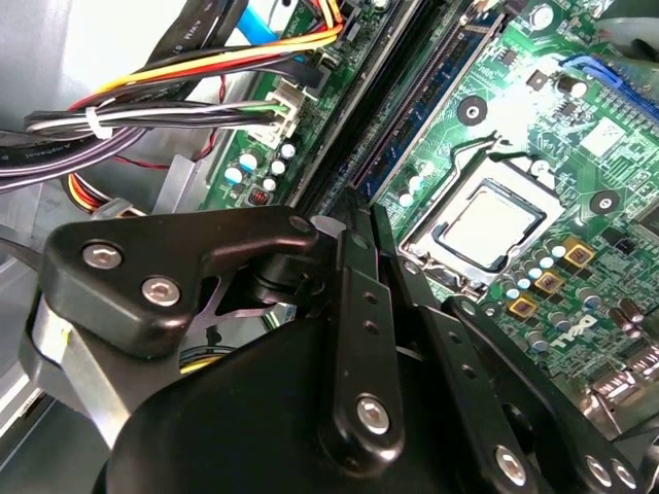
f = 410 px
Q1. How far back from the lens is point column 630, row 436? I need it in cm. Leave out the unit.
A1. 17.9

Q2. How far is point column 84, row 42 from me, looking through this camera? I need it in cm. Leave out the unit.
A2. 18.1

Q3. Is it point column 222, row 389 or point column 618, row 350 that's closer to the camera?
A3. point column 222, row 389

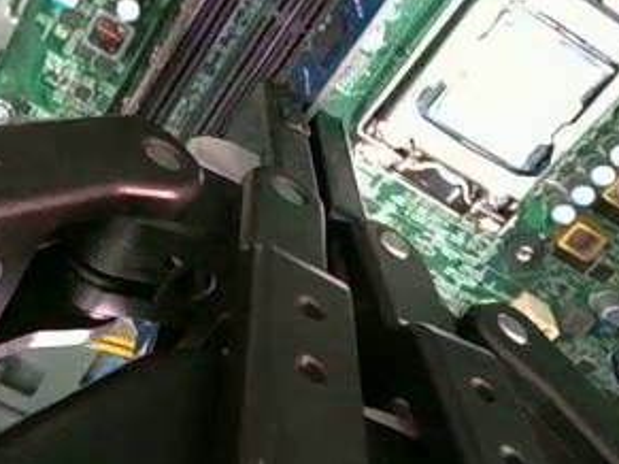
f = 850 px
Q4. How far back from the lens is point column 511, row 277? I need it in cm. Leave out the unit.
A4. 25.8

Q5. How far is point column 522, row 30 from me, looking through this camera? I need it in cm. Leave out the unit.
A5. 21.1

